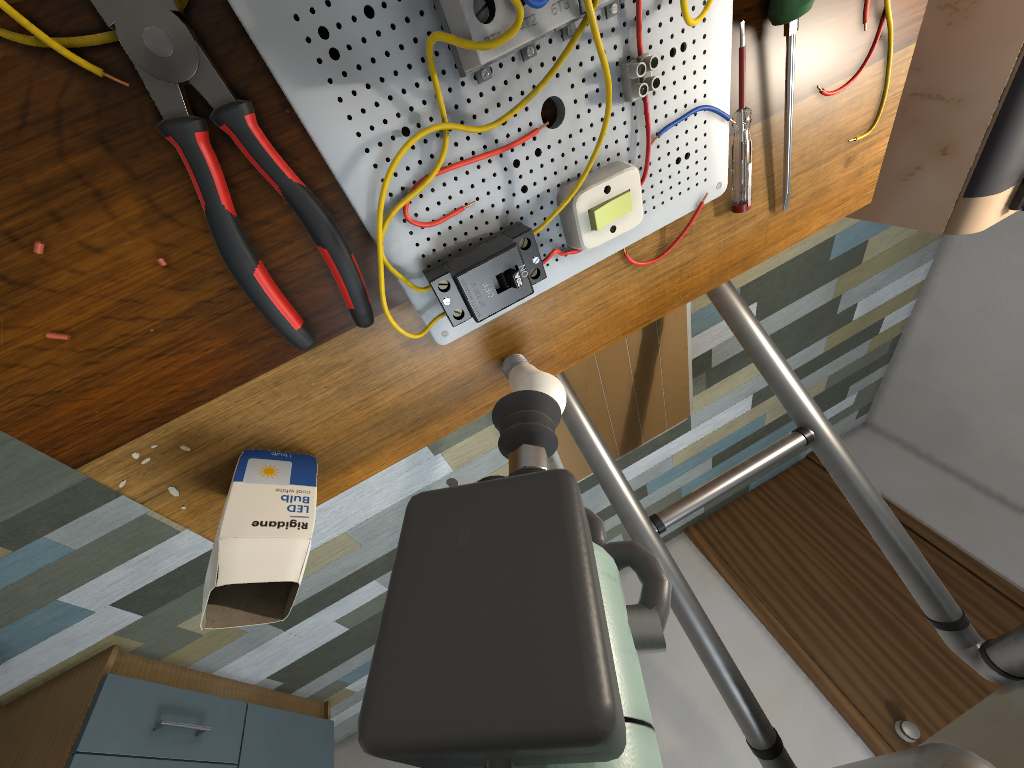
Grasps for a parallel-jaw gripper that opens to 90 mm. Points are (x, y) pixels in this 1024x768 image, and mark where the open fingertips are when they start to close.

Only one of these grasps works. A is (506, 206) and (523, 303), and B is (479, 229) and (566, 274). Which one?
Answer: A

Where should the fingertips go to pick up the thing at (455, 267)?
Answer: [[450, 225], [516, 313]]

